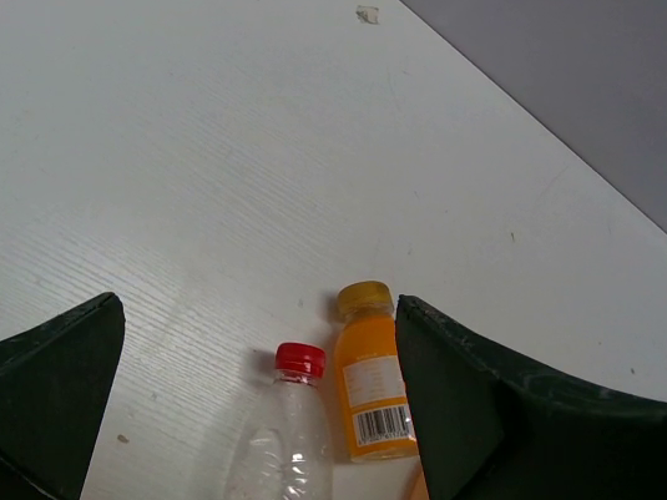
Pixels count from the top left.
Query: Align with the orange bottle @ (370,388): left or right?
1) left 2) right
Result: 2
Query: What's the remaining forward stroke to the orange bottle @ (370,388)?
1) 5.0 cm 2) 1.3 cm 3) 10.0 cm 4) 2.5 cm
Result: 1
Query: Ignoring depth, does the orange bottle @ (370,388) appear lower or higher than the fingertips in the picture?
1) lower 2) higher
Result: 1
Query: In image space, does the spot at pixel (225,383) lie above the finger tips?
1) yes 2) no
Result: 2
